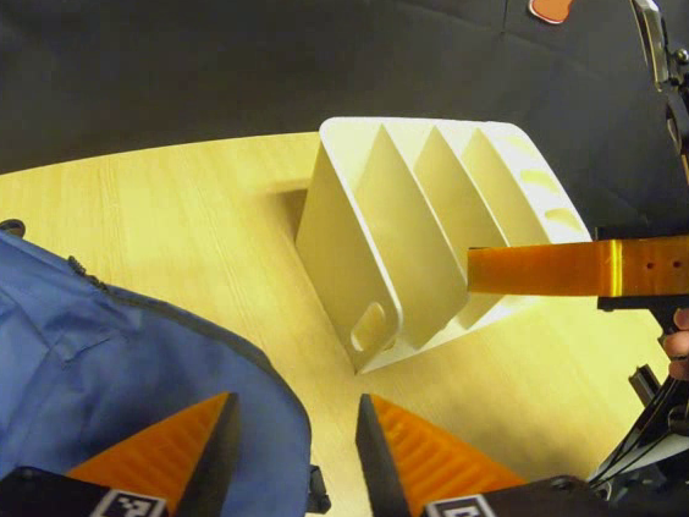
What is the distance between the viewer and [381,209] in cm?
48.7

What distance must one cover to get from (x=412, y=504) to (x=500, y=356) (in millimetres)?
494

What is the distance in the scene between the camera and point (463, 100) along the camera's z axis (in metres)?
0.798

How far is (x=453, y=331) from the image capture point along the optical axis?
507 millimetres

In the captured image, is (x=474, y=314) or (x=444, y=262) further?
(x=474, y=314)

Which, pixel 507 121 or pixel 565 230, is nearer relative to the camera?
pixel 565 230

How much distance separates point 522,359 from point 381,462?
504 millimetres

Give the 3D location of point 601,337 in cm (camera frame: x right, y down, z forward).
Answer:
(48.3, 16.8, 60.1)

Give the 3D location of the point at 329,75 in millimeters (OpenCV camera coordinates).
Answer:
(-17, -345, 585)

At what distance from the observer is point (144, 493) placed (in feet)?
0.220

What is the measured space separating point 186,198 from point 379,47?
421 mm

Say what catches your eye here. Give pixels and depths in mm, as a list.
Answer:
- bookshelf (424,225): 424 mm
- tabletop (198,213): 525 mm
- black cloth wall (123,42): 366 mm
- blue schoolbag (27,372): 241 mm

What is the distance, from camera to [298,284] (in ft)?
1.634

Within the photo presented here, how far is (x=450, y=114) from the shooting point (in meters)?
0.831

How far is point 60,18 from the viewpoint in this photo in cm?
28.4

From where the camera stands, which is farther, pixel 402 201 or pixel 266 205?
pixel 266 205

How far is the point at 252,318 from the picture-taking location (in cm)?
44.6

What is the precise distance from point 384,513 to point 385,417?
0.044 m
